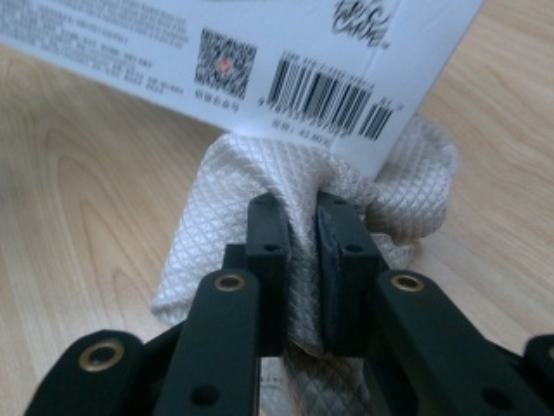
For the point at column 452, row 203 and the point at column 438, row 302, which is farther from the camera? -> The point at column 452, row 203.
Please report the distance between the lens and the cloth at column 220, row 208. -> About 109 mm.
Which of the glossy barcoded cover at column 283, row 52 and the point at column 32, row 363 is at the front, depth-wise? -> The glossy barcoded cover at column 283, row 52.
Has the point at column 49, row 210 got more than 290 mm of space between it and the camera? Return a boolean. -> False
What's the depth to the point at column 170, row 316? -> About 113 mm.
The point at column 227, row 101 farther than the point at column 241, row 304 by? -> About 62 mm.
